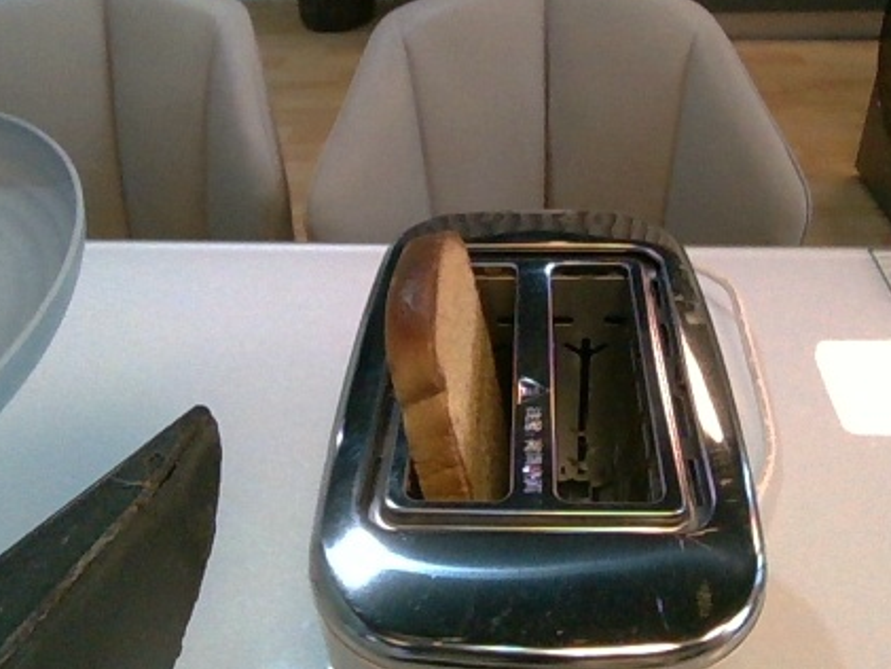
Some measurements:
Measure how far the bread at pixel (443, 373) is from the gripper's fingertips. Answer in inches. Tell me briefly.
7.7 inches away.
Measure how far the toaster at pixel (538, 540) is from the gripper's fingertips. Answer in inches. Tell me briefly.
7.1 inches away.
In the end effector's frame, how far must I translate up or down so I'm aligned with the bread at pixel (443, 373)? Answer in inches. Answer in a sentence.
You'd move 4.5 inches down.
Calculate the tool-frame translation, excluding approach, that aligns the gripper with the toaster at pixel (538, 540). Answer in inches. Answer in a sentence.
Move 0.2 inches right and 5.7 inches down.
